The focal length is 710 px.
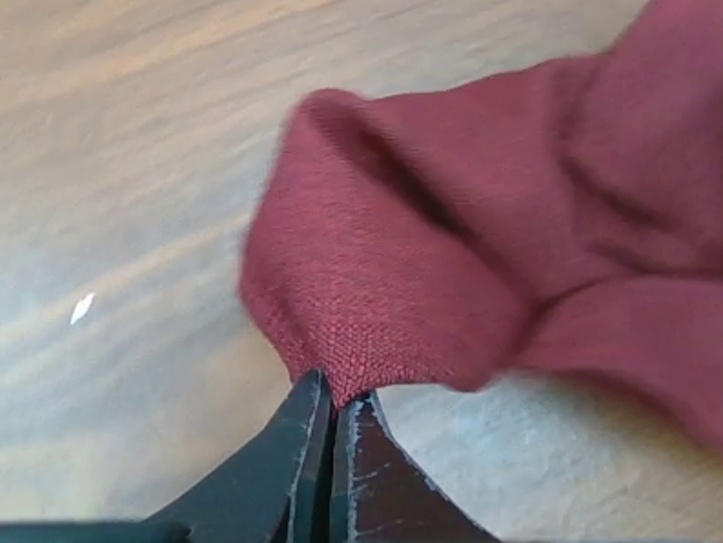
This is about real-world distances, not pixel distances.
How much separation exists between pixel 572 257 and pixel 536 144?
4.0 cm

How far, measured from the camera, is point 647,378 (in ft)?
0.74

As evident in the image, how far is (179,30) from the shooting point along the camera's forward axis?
266mm

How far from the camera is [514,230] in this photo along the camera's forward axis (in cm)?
22.4

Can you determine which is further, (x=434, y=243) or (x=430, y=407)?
(x=430, y=407)

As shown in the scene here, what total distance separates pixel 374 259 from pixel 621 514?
168 mm

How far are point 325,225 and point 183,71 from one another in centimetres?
12.6

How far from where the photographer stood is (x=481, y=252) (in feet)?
0.73

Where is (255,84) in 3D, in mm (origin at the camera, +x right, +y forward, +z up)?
(-39, 267, 70)

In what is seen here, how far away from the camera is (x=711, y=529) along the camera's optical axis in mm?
270

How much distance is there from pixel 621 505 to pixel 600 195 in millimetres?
119

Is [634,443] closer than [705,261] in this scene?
No

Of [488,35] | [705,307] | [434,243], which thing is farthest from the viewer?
[488,35]

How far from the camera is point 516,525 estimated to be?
0.26 meters

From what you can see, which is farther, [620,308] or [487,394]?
[487,394]

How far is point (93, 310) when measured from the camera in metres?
0.25

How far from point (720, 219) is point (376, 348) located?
0.505 ft

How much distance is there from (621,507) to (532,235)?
117mm

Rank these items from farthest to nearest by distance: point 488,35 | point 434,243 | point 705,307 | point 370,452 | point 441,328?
1. point 488,35
2. point 705,307
3. point 434,243
4. point 441,328
5. point 370,452

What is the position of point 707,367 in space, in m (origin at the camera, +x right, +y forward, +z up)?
(0.113, 0.228, -0.031)

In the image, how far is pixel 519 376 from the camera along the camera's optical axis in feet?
0.88

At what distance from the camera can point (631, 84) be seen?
23.4 cm

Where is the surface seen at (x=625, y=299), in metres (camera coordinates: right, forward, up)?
(0.087, 0.231, -0.009)
